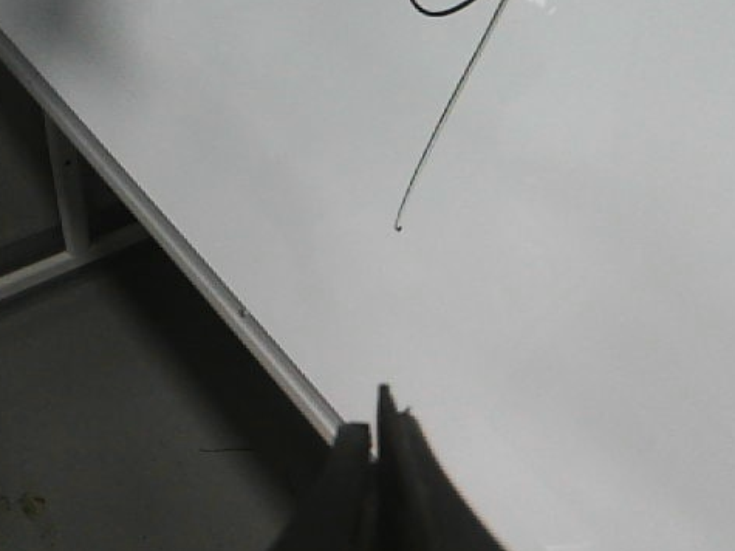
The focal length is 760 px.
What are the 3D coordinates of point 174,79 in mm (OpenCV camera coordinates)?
(-134, -136, 531)

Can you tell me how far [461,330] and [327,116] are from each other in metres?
0.155

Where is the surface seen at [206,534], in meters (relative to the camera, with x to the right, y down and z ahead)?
(-0.232, 0.373, 1.107)

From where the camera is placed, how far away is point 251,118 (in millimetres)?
492

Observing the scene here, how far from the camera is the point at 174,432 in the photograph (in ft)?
3.925

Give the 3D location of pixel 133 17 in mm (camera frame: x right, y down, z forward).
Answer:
(-168, -186, 552)

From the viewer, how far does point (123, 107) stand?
1.832ft

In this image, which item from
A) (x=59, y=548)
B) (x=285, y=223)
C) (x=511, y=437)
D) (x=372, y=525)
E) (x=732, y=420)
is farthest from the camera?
(x=59, y=548)

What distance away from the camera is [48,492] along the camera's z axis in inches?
43.53

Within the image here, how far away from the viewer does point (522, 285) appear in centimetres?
38.8

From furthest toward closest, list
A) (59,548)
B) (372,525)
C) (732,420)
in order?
(59,548), (732,420), (372,525)

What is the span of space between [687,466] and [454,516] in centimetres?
29.8

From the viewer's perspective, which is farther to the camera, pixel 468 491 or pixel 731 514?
pixel 468 491

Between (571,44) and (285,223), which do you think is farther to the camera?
(285,223)

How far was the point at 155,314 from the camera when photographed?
4.323 ft

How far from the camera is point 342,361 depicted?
452mm

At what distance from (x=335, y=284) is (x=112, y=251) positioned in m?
0.984

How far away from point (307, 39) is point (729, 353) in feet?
0.973

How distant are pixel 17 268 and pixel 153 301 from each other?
0.725 feet

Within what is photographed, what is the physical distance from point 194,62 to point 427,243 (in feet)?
0.725

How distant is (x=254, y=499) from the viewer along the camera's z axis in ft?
3.779

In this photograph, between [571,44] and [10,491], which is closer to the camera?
[571,44]

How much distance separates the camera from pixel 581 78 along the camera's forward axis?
1.220ft
